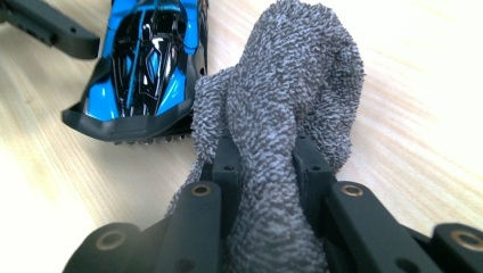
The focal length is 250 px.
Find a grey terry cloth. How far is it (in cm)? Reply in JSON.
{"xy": [287, 93], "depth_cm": 7.6}
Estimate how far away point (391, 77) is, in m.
0.156
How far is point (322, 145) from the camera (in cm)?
9.7
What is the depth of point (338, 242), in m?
0.061
